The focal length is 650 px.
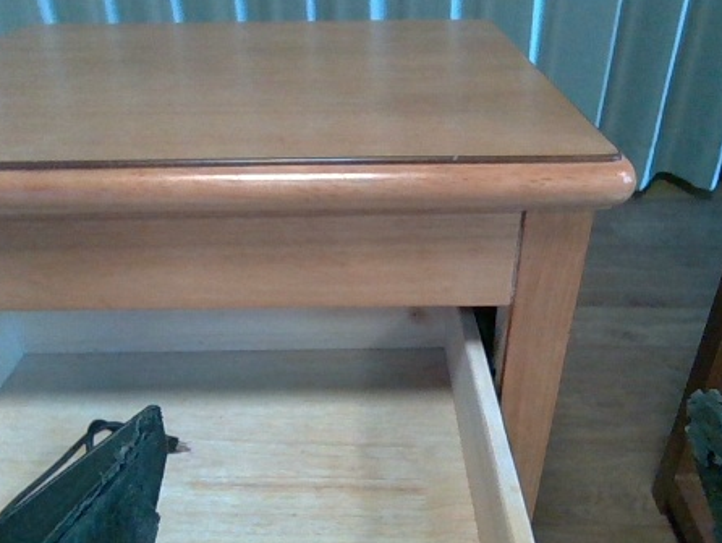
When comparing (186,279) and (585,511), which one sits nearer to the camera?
(186,279)

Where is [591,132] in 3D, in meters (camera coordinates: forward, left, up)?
(0.350, -0.126, 0.076)

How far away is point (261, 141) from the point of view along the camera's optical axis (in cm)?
34.0

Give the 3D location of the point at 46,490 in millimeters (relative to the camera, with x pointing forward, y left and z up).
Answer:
(78, 38, -27)

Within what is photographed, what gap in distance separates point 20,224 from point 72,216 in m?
0.030

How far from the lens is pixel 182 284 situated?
0.357 m

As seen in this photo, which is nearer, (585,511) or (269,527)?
(269,527)

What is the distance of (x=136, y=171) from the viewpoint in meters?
0.317

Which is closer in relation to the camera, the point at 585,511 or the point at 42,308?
the point at 42,308

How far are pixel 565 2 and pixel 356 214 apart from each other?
3.824ft

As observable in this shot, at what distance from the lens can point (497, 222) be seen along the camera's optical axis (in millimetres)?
337

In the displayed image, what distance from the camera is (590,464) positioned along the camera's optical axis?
794 millimetres

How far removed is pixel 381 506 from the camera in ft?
1.226

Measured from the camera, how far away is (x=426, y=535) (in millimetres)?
356

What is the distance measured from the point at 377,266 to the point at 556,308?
4.22 inches

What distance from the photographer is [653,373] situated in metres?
0.953

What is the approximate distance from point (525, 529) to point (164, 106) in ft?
1.036

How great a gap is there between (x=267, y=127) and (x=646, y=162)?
134.1cm

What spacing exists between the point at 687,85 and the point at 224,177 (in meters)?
1.421

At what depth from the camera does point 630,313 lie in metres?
1.091

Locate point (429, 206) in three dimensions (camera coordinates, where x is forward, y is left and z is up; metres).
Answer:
(0.321, -0.034, 0.032)
